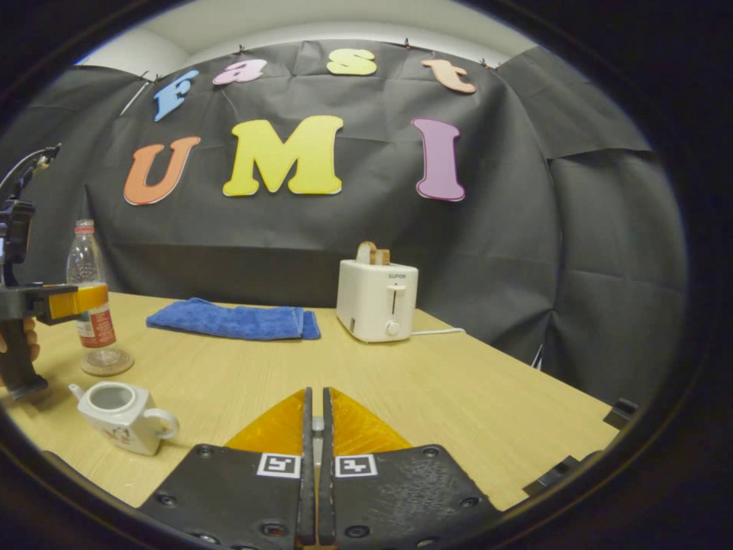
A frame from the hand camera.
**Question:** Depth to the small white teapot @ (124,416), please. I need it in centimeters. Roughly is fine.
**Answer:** 8 centimeters.

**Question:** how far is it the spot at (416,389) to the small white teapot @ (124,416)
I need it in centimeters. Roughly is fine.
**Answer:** 33 centimeters or so.

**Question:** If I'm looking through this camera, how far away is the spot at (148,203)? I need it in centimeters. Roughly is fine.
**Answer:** That's 61 centimeters.

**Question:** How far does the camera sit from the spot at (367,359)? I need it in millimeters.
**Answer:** Approximately 401 millimeters.

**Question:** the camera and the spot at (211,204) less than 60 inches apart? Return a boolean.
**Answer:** true

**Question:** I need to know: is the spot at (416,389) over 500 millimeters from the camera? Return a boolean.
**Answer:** false

